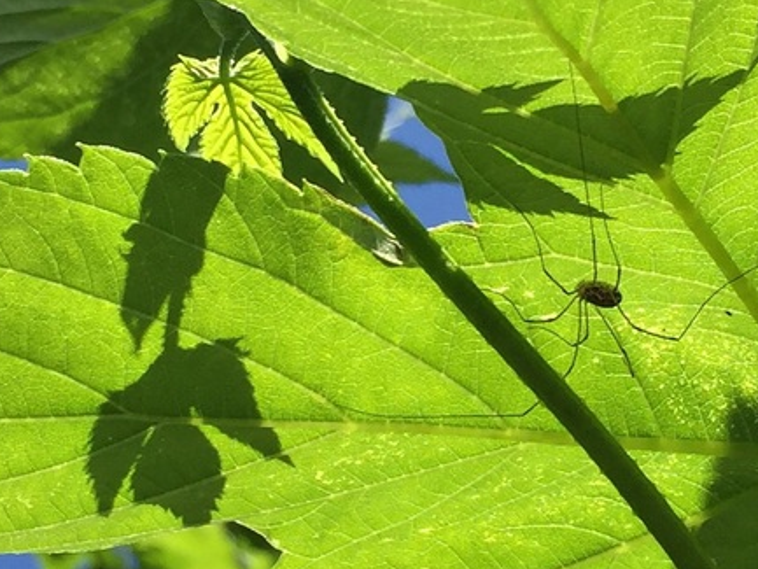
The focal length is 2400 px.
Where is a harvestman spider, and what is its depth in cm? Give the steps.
Location: (599, 286)
Endpoints: (571, 76), (634, 380)
Size in the image = √((634 − 571)² + (380 − 76)²) = 310 px
Real size ≈ 2.8 cm
Depth = focal length × real size ÷ size in the image = 2400 × 2.8 ÷ 310 = 21.7 cm
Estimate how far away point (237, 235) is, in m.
0.218
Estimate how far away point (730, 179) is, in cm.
20.9
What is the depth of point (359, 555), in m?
0.224
